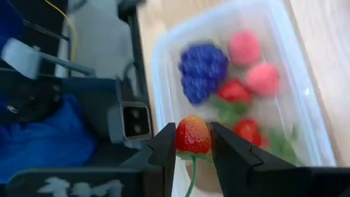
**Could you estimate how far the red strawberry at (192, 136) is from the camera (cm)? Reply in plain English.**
In camera coordinates, the red strawberry at (192, 136) has a depth of 10.2 cm.

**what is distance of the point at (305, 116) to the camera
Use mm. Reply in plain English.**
The depth of the point at (305, 116) is 157 mm.

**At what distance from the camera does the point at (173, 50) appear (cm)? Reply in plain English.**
The point at (173, 50) lies at roughly 19.2 cm from the camera.

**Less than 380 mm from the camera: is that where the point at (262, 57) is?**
Yes

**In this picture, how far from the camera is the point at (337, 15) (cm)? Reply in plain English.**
Measured from the camera, the point at (337, 15) is 15.1 cm away.

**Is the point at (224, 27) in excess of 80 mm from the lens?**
Yes

